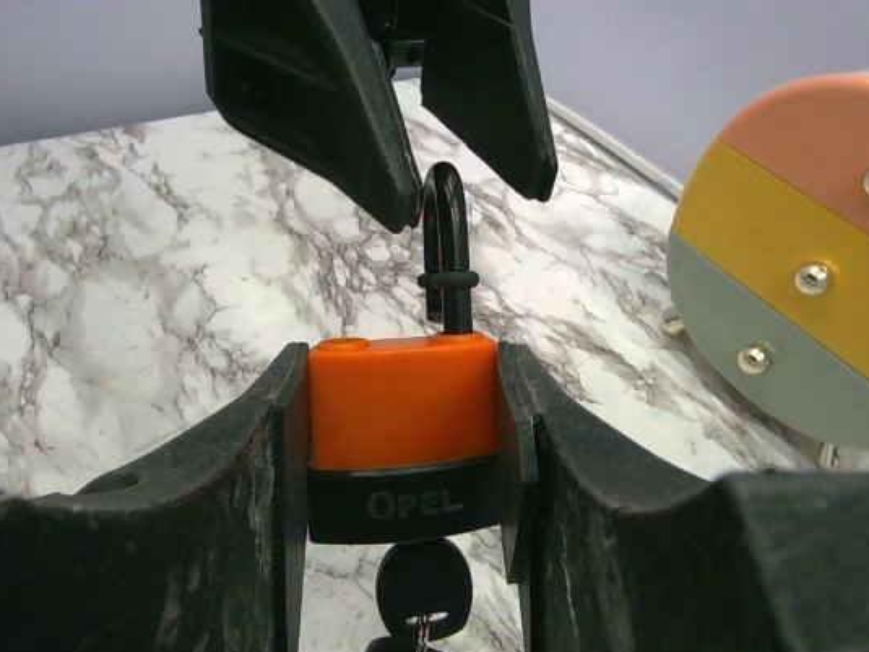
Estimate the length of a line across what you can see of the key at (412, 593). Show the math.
True size ≈ 2.0 cm
Opposite edges: (378, 599), (471, 585)
Size in pixels = √((471 − 378)² + (599 − 585)²) = 94 px
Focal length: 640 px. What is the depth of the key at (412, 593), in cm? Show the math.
Distance = focal length × true size ÷ size in pixels = 640 × 2.0 ÷ 94 = 13.6 cm
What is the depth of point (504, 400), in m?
0.12
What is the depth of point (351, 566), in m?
0.36
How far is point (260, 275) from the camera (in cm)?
52.8
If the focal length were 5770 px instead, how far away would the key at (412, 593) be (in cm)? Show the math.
Distance = focal length × true size ÷ size in pixels = 5770 × 2.0 ÷ 94 = 122.8 cm
